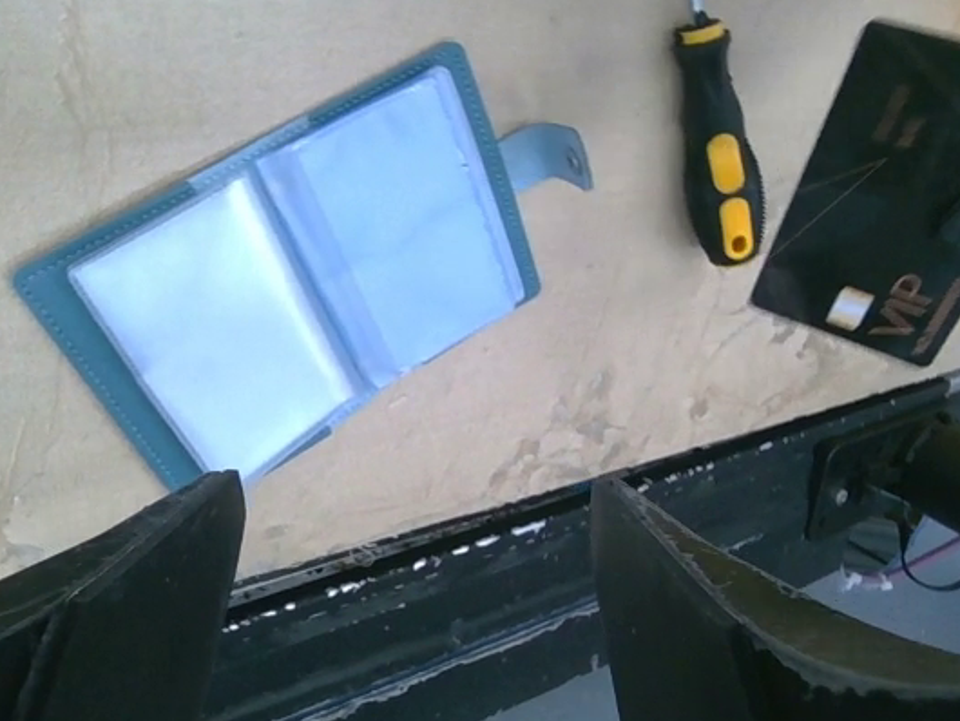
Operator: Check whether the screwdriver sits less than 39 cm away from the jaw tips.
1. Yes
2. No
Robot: 1
